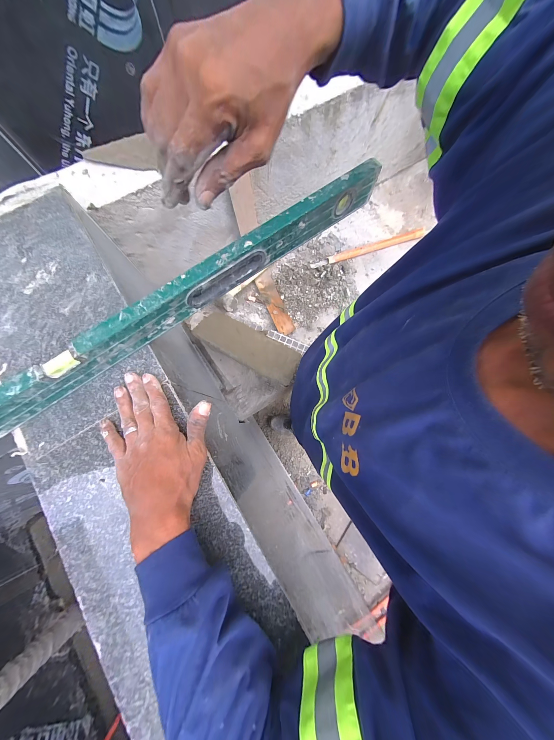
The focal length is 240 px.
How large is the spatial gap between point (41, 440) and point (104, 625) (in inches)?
9.11

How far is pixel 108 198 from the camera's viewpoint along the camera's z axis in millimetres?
474

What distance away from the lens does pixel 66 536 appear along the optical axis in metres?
0.289

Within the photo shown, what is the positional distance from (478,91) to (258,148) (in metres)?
0.193

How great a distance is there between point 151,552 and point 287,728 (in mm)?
169

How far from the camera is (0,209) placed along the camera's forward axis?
469 mm

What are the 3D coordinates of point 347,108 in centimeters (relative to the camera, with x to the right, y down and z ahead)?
(17.7, -65.8, 59.3)

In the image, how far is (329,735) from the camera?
0.161m

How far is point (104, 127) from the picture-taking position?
3.653 feet

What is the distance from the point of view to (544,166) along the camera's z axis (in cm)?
15.5

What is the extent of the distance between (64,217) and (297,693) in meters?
0.670

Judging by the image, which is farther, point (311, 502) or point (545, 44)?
point (311, 502)

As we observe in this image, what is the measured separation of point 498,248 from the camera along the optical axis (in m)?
0.168

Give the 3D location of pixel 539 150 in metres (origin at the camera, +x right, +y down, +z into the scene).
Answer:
(0.174, -0.146, 0.156)

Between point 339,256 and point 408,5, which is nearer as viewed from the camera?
point 408,5

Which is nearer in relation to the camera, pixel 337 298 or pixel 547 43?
pixel 547 43

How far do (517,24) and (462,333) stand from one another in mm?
236

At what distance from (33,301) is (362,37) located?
498mm

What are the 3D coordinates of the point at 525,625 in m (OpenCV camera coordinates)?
(0.124, 0.127, 0.118)

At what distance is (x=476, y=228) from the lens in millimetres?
187

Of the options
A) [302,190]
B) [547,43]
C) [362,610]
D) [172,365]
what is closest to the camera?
[547,43]

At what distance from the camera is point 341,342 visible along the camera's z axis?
0.356 meters

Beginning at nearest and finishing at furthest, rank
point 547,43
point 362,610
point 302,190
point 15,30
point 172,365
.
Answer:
1. point 547,43
2. point 172,365
3. point 302,190
4. point 15,30
5. point 362,610
